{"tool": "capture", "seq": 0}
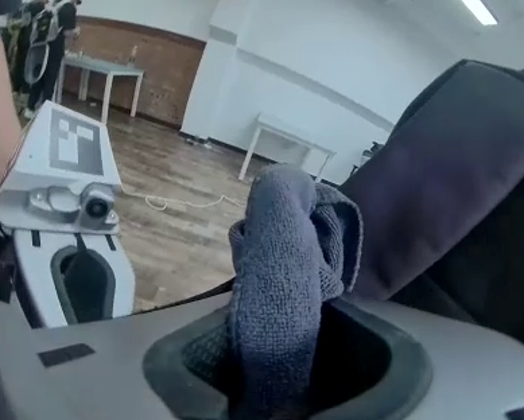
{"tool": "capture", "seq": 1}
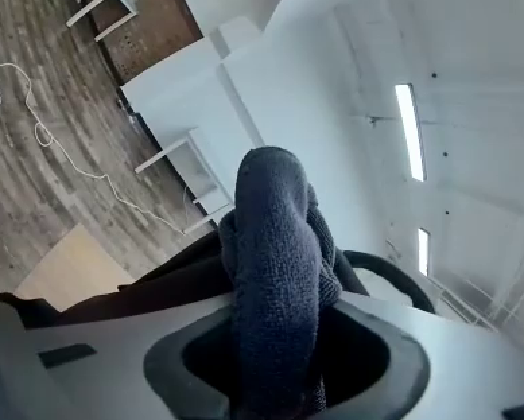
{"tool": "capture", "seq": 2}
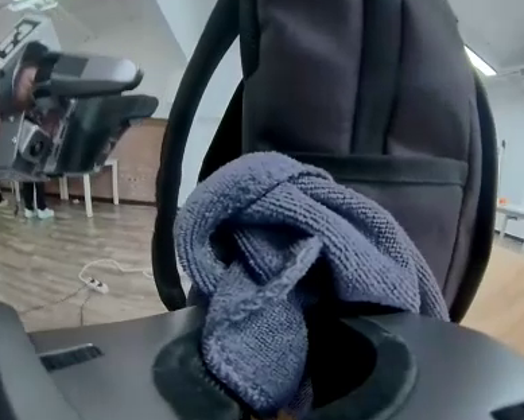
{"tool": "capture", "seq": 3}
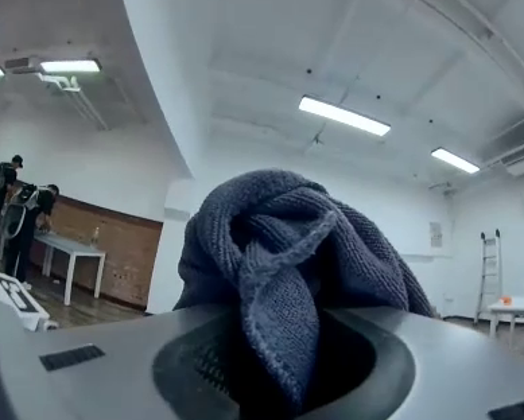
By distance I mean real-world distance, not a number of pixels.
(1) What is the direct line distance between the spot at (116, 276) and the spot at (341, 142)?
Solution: about 14.6 ft
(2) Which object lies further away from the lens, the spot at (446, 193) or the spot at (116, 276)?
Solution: the spot at (446, 193)
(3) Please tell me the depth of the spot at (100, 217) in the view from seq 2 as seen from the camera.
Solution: about 8.3 ft
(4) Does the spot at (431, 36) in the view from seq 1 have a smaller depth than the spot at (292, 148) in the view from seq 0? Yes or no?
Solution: yes
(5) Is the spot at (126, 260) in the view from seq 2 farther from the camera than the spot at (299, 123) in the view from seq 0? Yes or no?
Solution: no
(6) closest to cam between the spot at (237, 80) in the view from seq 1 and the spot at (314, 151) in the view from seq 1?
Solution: the spot at (237, 80) in the view from seq 1
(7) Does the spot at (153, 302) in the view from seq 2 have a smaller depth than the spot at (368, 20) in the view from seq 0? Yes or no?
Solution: yes
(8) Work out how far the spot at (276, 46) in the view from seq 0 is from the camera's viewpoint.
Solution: about 7.6 ft
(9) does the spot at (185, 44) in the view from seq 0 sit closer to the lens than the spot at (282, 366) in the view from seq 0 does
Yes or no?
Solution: no
